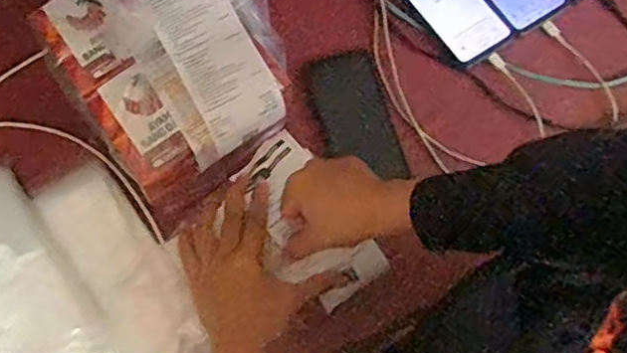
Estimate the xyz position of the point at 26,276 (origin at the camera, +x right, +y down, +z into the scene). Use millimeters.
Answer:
(-297, 105, 612)

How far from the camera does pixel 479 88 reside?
2.372 ft

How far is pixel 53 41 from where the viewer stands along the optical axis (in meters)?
0.581

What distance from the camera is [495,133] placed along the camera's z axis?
0.707 metres

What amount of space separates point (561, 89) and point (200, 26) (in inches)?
16.12

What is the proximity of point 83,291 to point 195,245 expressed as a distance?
13.5cm

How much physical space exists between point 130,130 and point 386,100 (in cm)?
29.3

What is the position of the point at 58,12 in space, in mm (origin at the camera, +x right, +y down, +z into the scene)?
(-262, -168, 588)

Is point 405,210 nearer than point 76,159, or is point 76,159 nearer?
point 405,210

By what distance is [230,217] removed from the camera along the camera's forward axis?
0.611 m

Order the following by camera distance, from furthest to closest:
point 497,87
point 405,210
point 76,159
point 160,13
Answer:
point 497,87 > point 76,159 > point 160,13 > point 405,210

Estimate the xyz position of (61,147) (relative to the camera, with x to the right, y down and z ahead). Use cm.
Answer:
(-28.2, -3.1, 65.5)

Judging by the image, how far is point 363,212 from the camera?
540 millimetres

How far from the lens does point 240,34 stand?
23.11 inches

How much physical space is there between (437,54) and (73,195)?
44.2 centimetres

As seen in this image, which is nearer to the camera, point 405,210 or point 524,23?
point 405,210

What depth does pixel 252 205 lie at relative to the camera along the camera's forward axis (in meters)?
0.614

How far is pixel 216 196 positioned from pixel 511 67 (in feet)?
1.203

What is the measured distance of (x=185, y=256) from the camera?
58.7cm

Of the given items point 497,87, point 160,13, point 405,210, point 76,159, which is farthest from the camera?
point 497,87

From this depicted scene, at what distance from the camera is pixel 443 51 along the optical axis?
72.8 cm

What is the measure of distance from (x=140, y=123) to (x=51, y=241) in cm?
17.1

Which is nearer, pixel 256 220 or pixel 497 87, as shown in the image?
pixel 256 220
